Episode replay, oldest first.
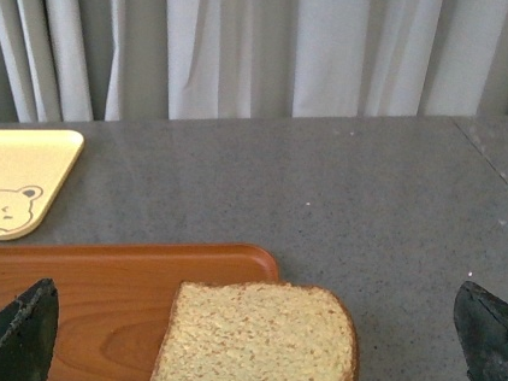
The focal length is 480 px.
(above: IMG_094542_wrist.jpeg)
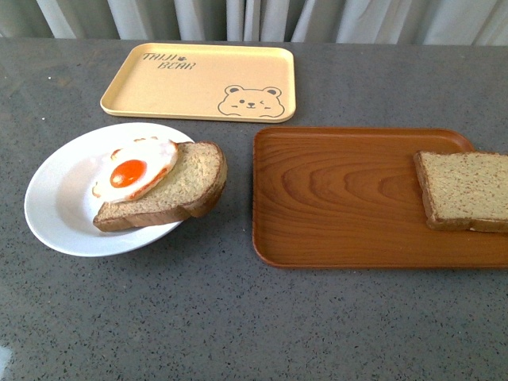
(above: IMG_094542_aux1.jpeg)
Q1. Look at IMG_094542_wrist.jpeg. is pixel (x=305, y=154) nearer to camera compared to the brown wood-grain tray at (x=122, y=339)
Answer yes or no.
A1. no

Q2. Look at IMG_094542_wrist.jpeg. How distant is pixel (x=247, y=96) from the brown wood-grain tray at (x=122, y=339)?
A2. approximately 41.4 cm

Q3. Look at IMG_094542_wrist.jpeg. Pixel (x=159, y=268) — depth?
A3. approximately 44.3 cm

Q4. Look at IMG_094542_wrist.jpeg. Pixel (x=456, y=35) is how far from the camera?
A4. approximately 65.1 cm

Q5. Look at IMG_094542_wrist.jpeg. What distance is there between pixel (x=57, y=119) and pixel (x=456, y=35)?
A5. approximately 57.4 cm

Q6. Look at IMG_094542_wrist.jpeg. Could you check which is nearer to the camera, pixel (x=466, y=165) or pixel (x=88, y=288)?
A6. pixel (x=88, y=288)

